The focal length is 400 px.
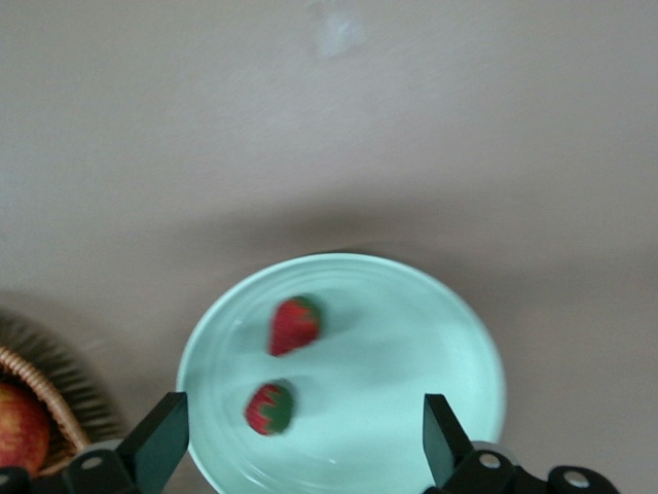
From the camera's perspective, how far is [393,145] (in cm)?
23.0

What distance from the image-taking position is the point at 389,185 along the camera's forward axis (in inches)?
9.26

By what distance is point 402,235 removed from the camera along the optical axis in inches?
9.53

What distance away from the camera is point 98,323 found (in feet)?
0.83

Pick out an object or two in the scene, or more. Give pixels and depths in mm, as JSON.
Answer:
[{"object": "mint plate", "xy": [452, 329], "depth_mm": 245}, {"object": "strawberries", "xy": [294, 324], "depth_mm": 233}]

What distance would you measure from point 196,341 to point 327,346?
0.08 meters

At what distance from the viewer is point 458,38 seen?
217 millimetres

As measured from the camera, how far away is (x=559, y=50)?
21.8 cm

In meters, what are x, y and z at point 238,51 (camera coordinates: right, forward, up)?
(-0.052, 0.218, 0.110)

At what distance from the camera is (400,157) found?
231 mm

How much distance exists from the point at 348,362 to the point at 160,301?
12.5cm

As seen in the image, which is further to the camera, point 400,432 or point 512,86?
point 400,432

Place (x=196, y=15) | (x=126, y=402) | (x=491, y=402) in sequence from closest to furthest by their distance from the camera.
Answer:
1. (x=196, y=15)
2. (x=491, y=402)
3. (x=126, y=402)

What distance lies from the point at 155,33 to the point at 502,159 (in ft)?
0.68

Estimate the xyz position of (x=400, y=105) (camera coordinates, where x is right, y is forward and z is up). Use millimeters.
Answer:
(39, 225, 82)

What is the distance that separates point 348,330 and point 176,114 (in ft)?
0.54

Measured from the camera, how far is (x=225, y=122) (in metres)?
0.23

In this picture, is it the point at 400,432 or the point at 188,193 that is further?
the point at 400,432
